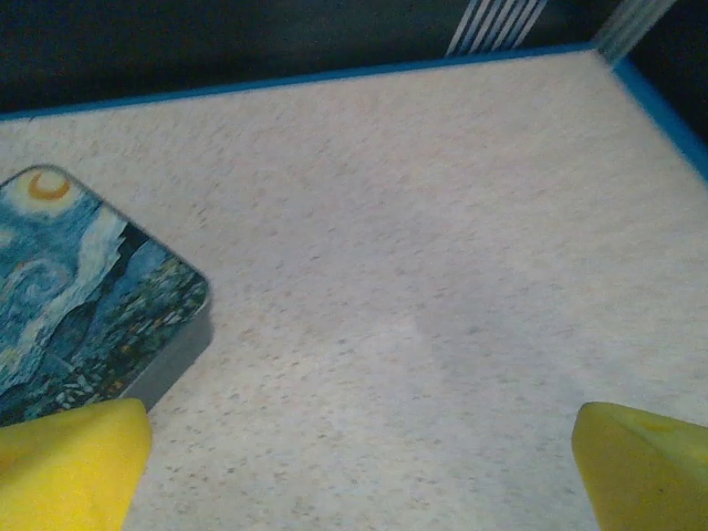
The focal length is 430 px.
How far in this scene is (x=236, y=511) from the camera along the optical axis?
252 millimetres

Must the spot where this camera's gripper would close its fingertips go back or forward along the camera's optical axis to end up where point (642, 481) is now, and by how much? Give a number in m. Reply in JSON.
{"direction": "back", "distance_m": 0.021}

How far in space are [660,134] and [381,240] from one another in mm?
430

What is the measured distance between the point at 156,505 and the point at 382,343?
0.571 feet

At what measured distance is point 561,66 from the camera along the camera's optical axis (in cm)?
55.4

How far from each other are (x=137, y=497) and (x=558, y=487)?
0.907 feet

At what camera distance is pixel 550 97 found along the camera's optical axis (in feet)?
1.69

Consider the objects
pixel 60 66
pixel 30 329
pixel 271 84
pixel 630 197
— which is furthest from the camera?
pixel 630 197

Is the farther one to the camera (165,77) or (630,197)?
(630,197)

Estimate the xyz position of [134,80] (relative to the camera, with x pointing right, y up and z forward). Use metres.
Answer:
(-0.193, 0.162, 0.375)

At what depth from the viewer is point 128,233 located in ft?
0.77

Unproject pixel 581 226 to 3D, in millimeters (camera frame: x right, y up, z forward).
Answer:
(228, 39, 429)

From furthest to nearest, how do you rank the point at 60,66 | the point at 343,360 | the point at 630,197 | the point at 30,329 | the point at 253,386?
the point at 630,197, the point at 60,66, the point at 343,360, the point at 253,386, the point at 30,329

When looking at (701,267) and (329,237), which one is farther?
(701,267)

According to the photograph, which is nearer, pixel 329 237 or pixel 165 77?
pixel 329 237

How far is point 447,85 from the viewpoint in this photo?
1.571ft

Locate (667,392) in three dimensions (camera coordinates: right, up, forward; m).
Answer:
(0.267, -0.108, 0.362)

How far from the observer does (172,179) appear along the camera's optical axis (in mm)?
342

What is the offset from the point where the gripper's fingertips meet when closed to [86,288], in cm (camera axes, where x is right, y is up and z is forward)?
(-13.6, 2.2, 12.3)

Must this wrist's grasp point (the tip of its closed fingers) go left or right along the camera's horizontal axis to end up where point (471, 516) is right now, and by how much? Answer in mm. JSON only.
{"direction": "right", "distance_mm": 76}

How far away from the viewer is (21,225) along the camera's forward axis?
0.728ft

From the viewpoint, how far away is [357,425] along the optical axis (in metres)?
0.29

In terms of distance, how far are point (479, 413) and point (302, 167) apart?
0.25 metres

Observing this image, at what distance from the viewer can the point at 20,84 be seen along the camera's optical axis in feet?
1.11

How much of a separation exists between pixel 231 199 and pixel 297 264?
77mm

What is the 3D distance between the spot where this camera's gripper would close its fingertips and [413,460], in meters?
0.22
